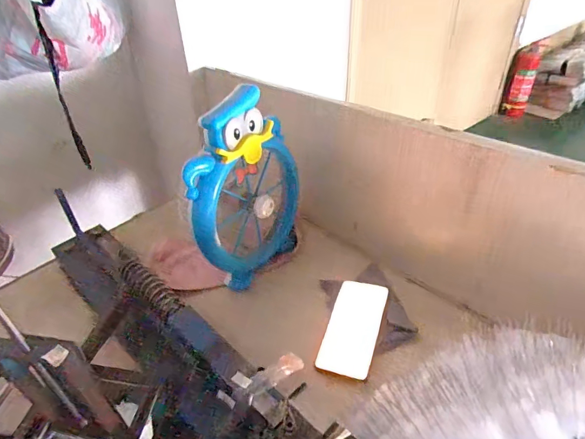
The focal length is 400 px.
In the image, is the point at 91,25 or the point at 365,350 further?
the point at 91,25

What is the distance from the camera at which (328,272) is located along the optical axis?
0.742 m

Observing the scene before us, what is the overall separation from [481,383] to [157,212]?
0.817 metres

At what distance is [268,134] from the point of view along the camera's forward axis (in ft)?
2.042

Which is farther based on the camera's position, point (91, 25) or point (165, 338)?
point (91, 25)

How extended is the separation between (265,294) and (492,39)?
2349 millimetres

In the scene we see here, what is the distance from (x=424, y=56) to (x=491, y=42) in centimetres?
52.1

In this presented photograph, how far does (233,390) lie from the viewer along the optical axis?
37.7cm

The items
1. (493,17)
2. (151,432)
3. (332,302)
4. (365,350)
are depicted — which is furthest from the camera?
(493,17)

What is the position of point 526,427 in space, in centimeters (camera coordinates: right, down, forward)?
(19.9, 17.7, 35.3)

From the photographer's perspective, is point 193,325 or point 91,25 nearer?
point 193,325

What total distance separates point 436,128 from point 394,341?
12.00 inches

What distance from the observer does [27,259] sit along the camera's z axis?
3.507ft

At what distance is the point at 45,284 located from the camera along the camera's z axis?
786mm

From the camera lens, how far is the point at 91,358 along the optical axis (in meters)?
0.530

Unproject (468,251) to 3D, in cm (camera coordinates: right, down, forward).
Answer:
(24.9, 4.6, 58.6)

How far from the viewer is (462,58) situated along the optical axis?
2278 mm

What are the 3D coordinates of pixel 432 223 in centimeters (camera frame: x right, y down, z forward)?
(21.1, 0.6, 61.9)

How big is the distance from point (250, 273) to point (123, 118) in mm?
582

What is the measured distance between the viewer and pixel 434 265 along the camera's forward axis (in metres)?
0.634

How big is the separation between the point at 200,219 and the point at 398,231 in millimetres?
320

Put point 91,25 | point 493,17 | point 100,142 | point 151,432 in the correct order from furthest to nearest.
point 493,17 → point 100,142 → point 91,25 → point 151,432

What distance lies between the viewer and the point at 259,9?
1160 mm
